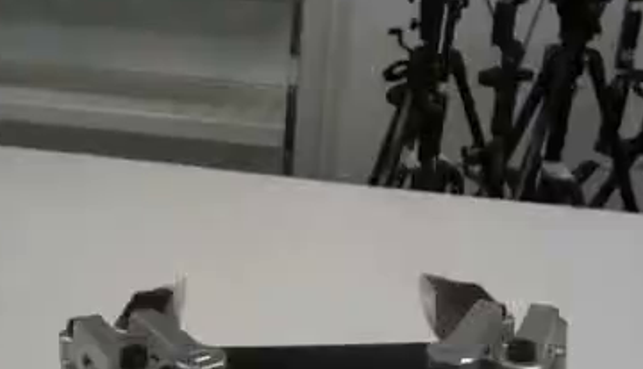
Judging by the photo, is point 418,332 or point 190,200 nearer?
point 418,332

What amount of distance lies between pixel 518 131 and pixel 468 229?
0.73 meters

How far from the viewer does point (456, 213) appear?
0.58 metres

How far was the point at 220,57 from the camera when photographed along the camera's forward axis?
4.679 ft

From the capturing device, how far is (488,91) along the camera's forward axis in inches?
58.19

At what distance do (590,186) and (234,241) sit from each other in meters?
1.13

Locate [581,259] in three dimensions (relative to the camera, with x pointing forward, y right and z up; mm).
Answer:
(501, 215, -62)

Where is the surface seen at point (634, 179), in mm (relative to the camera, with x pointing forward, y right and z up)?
(1449, 751, 13)

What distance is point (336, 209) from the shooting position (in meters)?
0.56

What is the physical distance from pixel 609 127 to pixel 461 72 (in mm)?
329

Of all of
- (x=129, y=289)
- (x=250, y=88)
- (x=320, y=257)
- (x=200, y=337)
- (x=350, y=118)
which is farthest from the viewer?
(x=350, y=118)

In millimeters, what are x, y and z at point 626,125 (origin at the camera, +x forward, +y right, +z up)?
(1421, 717, 139)

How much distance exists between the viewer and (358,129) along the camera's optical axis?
157.6cm

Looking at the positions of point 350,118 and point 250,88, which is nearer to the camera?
point 250,88

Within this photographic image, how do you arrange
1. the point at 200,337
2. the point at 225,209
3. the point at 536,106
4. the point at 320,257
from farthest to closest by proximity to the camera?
the point at 536,106 → the point at 225,209 → the point at 320,257 → the point at 200,337

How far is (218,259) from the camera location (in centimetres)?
45.2

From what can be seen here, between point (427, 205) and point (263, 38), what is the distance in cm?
91.9

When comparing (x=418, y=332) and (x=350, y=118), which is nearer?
(x=418, y=332)

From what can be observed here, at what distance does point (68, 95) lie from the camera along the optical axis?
122.2 centimetres

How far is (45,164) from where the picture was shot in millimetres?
621

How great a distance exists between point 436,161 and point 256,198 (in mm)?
609

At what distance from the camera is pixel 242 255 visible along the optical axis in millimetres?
458

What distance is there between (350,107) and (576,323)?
1.20 metres
